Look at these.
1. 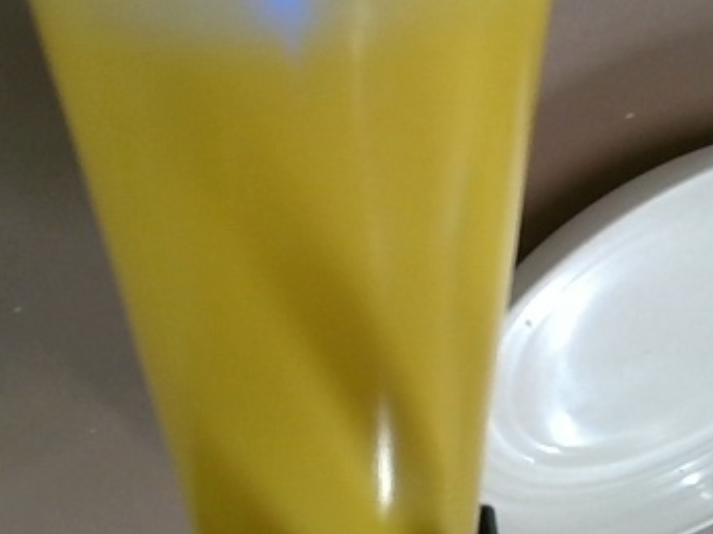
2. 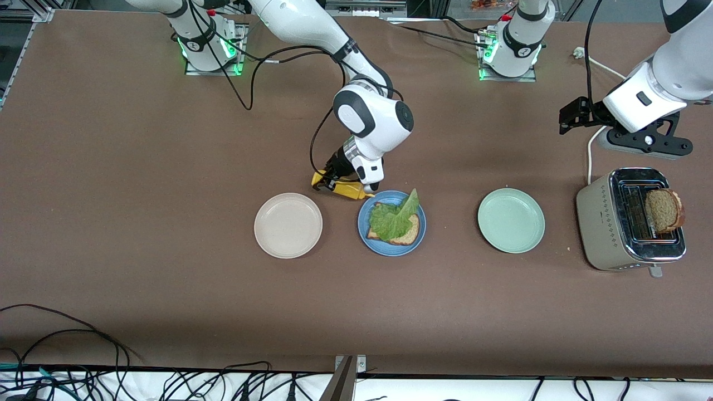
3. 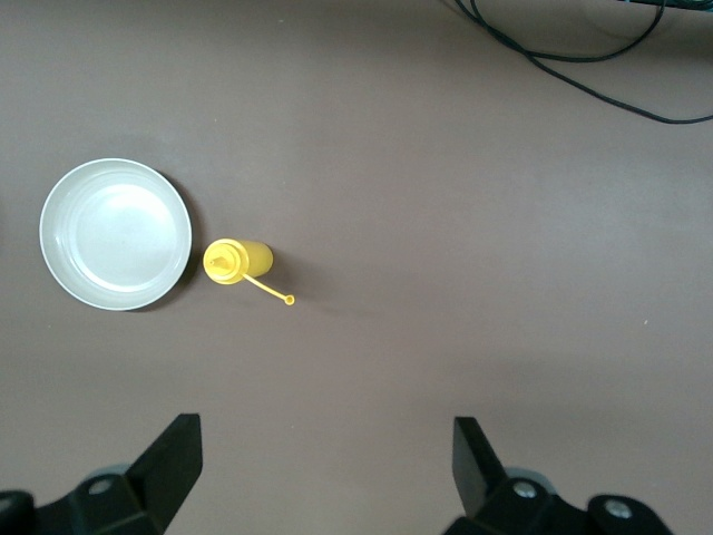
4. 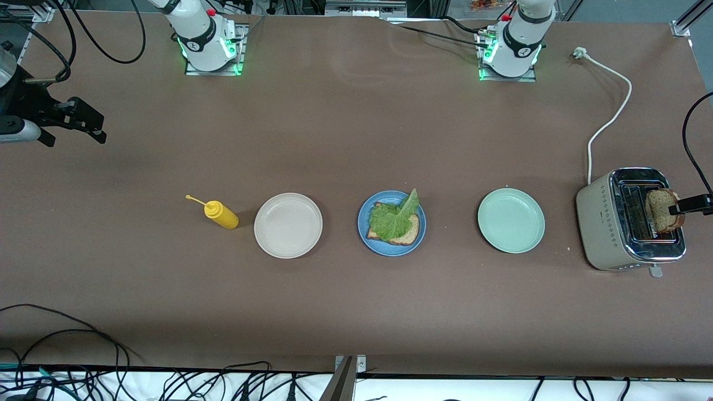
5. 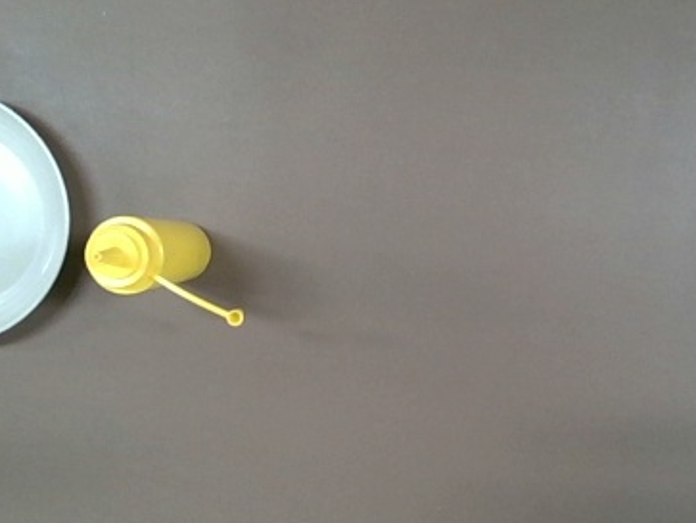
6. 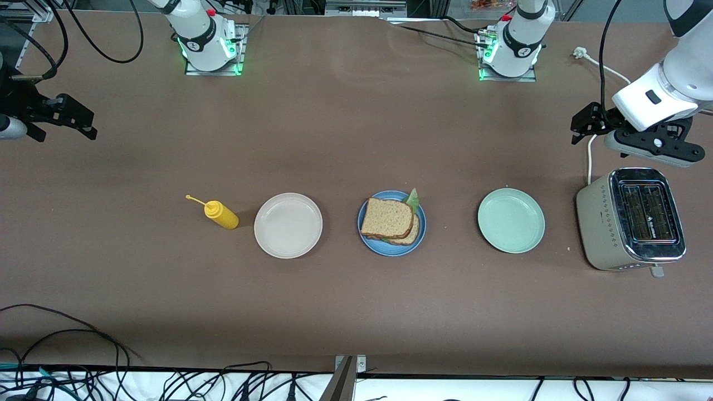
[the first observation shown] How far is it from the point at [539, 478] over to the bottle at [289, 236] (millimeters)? about 196 millimetres
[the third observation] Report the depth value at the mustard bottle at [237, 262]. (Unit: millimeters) about 440 millimetres
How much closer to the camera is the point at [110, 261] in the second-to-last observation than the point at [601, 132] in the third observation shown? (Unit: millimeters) 142 millimetres
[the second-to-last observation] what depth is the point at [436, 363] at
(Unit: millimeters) about 592 millimetres
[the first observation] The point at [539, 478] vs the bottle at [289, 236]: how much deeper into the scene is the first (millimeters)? about 159 millimetres
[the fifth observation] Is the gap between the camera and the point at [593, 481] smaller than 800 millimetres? yes
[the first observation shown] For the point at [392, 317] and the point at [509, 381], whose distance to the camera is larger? the point at [509, 381]
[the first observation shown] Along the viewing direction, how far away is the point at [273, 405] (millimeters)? about 136 millimetres
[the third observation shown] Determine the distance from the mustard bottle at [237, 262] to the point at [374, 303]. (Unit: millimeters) about 217 millimetres
